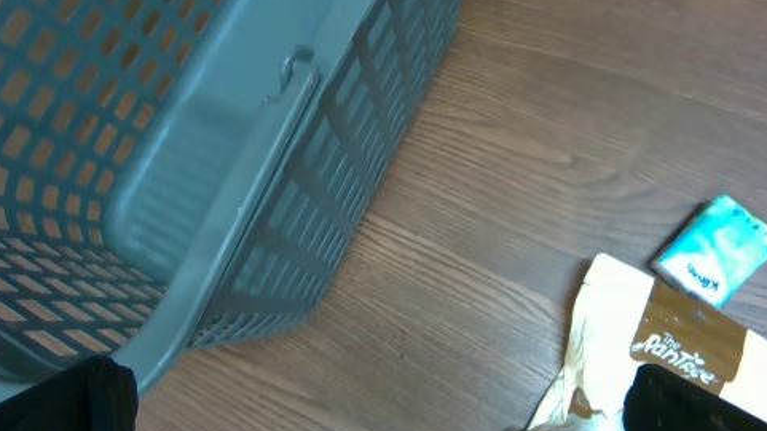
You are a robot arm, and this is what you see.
The width of the small teal pack is 7.5 cm.
In the depth comparison of the beige snack bag and the grey plastic basket, the closer one is the beige snack bag.
